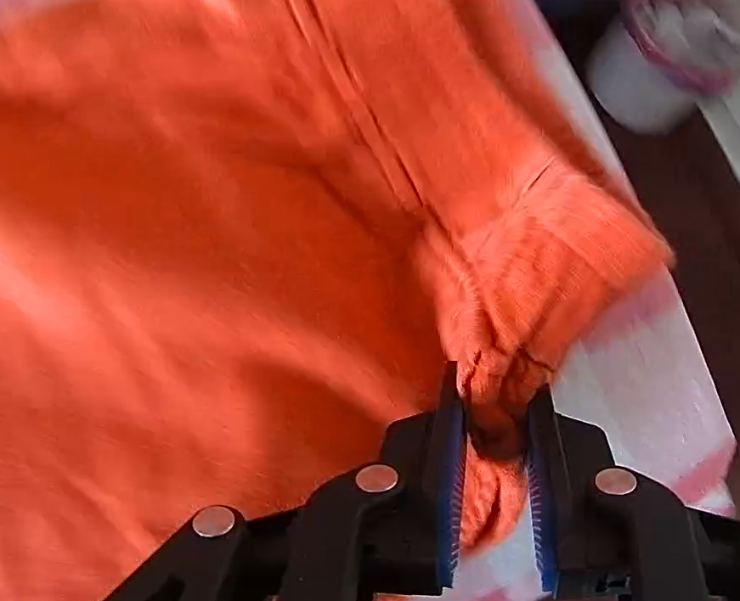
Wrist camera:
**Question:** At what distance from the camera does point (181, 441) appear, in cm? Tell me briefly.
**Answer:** Depth: 13.0 centimetres.

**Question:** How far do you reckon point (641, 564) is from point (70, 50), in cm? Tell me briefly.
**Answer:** They're about 20.8 centimetres apart.

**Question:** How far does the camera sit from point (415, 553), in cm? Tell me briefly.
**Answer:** It's roughly 6.8 centimetres from the lens.

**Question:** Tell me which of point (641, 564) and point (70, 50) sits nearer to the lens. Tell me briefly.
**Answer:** Point (641, 564) is closest.

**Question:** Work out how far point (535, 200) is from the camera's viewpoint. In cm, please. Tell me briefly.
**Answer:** Roughly 11.8 centimetres from the viewpoint.

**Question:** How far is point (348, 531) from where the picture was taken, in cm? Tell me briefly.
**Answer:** Roughly 6.7 centimetres from the viewpoint.

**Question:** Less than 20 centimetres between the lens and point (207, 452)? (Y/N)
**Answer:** Y

